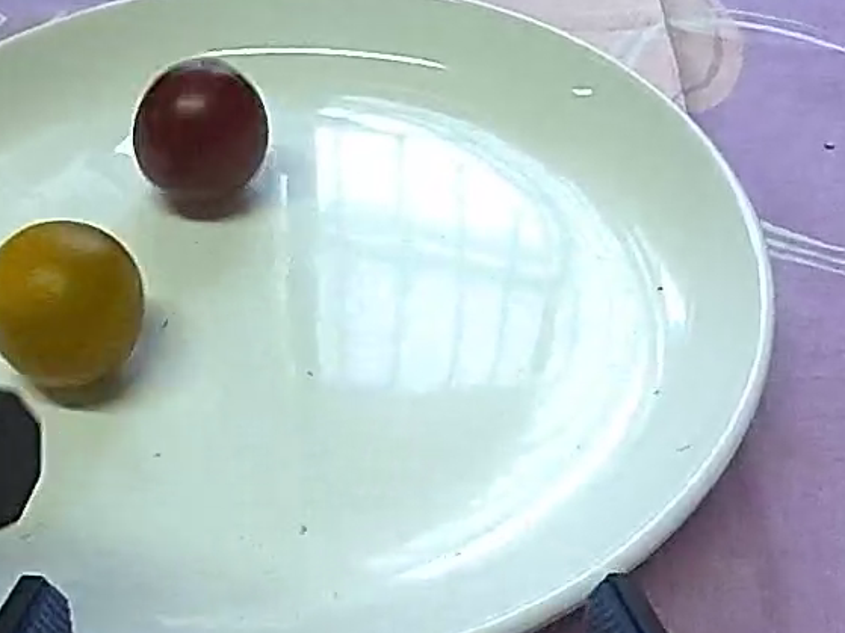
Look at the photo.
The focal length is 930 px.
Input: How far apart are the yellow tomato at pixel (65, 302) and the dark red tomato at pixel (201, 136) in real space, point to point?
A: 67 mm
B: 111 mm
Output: A
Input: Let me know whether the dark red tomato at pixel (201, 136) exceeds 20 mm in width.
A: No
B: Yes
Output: B
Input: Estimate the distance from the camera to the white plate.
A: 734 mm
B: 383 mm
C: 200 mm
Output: C
